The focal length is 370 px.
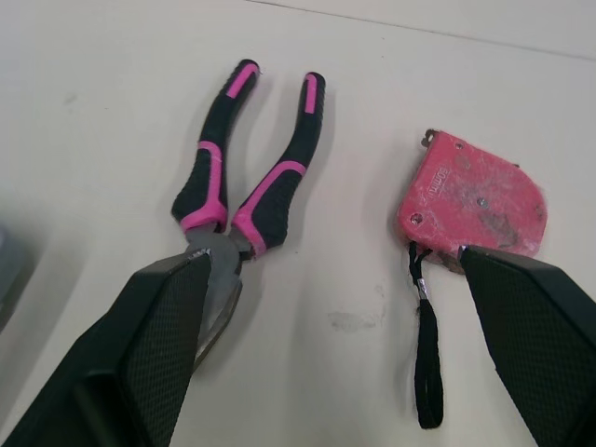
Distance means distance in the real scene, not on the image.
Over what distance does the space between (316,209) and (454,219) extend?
0.202 ft

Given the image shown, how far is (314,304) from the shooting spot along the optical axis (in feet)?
0.501

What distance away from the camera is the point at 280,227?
15.7 centimetres

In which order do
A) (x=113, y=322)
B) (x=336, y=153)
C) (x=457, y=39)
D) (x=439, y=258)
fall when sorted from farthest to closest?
(x=457, y=39), (x=336, y=153), (x=439, y=258), (x=113, y=322)

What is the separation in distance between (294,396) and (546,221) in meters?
0.134

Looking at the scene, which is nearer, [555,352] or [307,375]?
[555,352]

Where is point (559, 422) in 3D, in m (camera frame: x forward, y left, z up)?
(0.064, -0.046, -0.035)

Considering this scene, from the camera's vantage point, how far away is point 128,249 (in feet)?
0.511

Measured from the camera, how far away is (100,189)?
17.1cm

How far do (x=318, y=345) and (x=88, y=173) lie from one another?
0.440 ft

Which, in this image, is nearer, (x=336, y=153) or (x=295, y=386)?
(x=295, y=386)

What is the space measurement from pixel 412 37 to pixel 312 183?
0.139 metres

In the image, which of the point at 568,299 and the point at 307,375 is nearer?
the point at 568,299

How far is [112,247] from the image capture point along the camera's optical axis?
15.5 centimetres

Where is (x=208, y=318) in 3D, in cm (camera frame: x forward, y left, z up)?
(13.4, 3.4, -3.5)

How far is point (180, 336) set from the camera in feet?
0.256

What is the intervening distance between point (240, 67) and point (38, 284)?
141 millimetres

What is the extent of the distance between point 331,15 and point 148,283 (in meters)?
0.239

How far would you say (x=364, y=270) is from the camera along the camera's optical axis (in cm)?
16.2

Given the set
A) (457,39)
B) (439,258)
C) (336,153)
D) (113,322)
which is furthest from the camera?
(457,39)

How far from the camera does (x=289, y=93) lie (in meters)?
0.209

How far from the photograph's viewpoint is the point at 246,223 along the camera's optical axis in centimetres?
15.0

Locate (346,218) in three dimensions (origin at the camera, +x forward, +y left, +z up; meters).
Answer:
(0.173, -0.022, 0.002)
